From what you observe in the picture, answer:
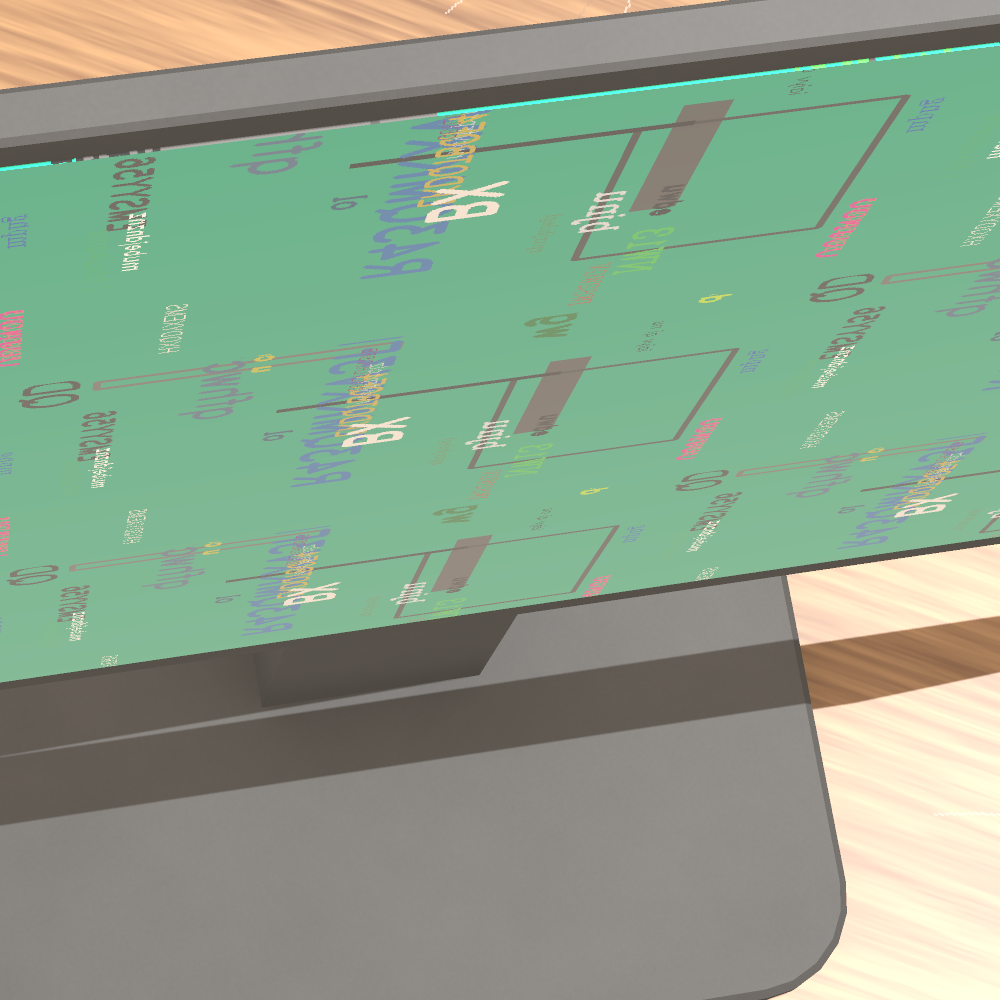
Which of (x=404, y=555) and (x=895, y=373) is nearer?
(x=895, y=373)

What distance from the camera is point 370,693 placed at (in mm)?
1033

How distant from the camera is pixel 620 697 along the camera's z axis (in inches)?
40.97

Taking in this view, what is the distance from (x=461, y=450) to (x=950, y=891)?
0.338 m

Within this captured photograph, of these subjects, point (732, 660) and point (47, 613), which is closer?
point (47, 613)

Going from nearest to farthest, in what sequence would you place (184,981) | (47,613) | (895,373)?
(895,373), (47,613), (184,981)

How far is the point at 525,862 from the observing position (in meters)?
1.028

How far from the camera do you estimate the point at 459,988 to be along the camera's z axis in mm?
1018

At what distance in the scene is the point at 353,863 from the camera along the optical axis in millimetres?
1022

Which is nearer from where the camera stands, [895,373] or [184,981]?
[895,373]

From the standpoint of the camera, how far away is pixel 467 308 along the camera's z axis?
2.160 feet

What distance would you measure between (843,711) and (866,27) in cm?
51.2

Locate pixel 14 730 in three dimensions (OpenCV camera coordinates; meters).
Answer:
(-0.119, 0.056, 1.019)

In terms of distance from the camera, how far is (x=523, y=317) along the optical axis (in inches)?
26.37

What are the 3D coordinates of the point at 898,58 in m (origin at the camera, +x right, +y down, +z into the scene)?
(0.055, -0.061, 0.571)

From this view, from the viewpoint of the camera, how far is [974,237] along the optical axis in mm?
670

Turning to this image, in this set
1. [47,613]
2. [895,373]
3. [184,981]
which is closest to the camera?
[895,373]

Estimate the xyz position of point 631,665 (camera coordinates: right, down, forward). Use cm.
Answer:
(3.3, 4.1, 104.3)

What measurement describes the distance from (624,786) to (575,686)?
2.8 centimetres

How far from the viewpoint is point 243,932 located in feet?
3.328

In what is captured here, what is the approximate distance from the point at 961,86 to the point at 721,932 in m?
0.471

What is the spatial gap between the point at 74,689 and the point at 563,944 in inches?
5.34

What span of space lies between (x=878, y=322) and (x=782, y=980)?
34.8 centimetres
